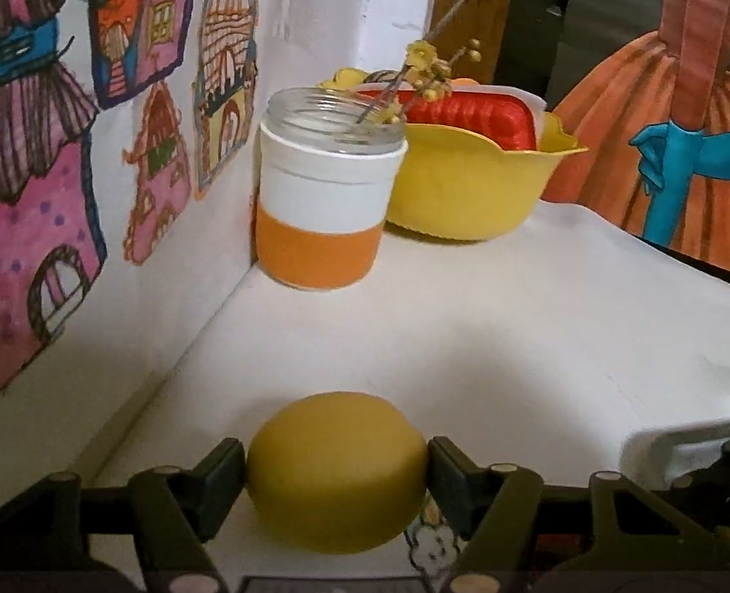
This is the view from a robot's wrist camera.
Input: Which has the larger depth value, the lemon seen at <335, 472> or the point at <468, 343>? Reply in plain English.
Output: The point at <468, 343> is further.
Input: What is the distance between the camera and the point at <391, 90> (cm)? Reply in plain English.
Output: The point at <391, 90> sits about 27.4 cm away.
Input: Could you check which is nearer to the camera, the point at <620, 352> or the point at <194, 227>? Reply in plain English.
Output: The point at <194, 227> is closer.
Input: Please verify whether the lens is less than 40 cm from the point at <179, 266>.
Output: Yes
